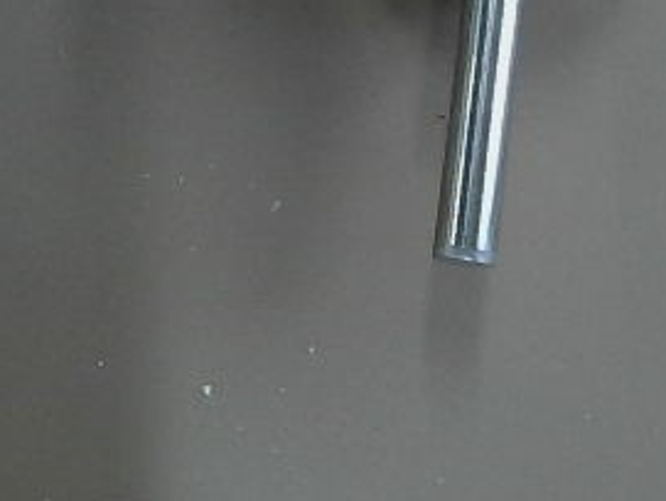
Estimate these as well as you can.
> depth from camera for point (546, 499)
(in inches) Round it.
15 inches
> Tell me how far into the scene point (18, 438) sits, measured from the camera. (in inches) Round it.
15 inches
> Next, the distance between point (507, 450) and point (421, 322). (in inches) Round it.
2 inches
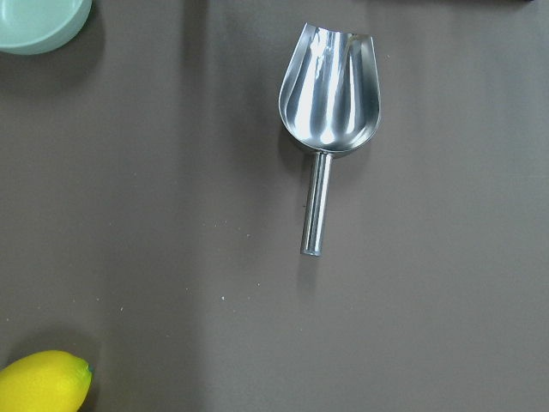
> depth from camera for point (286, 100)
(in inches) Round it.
15 inches
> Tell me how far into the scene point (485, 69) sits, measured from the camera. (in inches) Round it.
17 inches
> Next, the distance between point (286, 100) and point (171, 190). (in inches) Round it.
6 inches
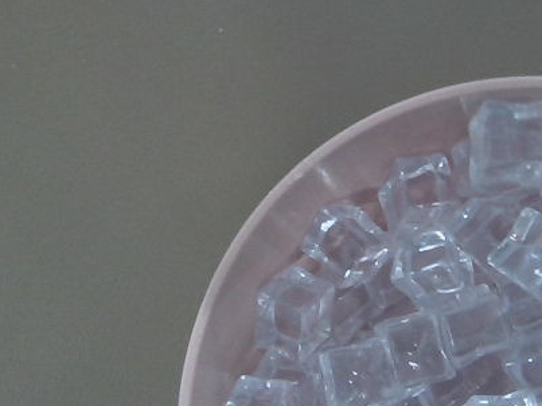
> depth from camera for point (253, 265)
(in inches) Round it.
8 inches
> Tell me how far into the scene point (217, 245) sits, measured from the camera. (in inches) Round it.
11 inches
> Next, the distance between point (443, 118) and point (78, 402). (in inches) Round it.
8 inches
